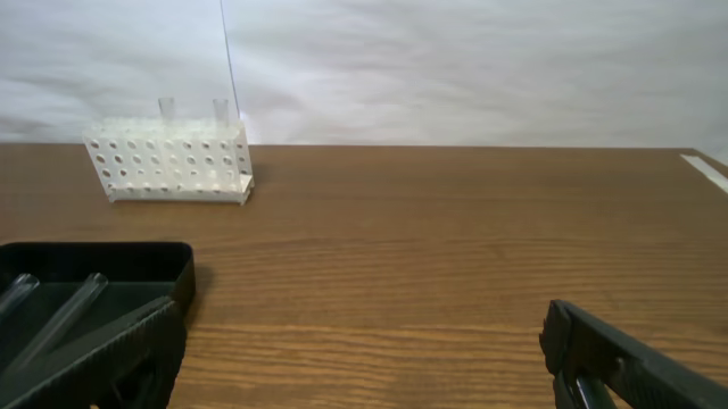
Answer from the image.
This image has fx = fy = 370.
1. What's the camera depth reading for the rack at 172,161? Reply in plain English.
The rack at 172,161 has a depth from the camera of 45.6 centimeters.
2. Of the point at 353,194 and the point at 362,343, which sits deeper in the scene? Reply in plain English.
Between the point at 353,194 and the point at 362,343, the one lying at greater depth is the point at 353,194.
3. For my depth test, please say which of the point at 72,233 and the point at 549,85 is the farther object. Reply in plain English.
As for the point at 72,233 and the point at 549,85, the farther away is the point at 549,85.
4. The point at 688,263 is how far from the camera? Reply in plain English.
The point at 688,263 sits 38.8 centimeters from the camera.
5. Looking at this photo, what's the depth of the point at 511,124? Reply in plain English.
The estimated depth of the point at 511,124 from the camera is 62.0 centimeters.
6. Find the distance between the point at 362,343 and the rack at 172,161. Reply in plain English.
The estimated distance from the rack at 172,161 to the point at 362,343 is 32.5 centimeters.
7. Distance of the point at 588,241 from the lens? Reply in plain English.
The depth of the point at 588,241 is 41.8 centimeters.
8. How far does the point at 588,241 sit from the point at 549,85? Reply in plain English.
The vector from the point at 549,85 to the point at 588,241 has a length of 28.9 centimeters.
